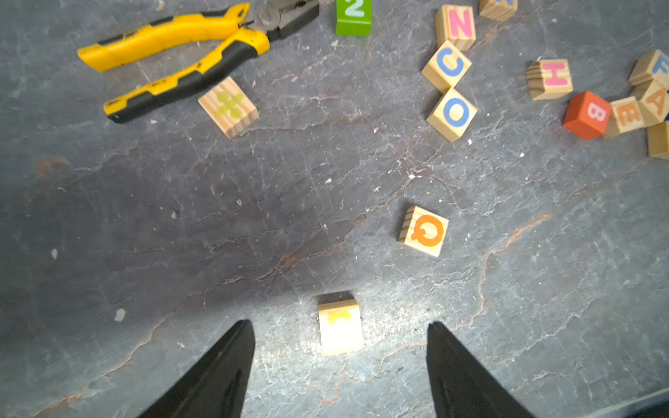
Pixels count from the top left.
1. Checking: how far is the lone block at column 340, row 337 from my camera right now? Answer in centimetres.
17 centimetres.
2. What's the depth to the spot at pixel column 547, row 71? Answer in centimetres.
21 centimetres.
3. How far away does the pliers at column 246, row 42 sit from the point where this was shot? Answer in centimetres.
18 centimetres.
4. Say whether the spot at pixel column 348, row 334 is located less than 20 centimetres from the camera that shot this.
Yep.
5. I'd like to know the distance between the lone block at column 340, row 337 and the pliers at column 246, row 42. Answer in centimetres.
21 centimetres.
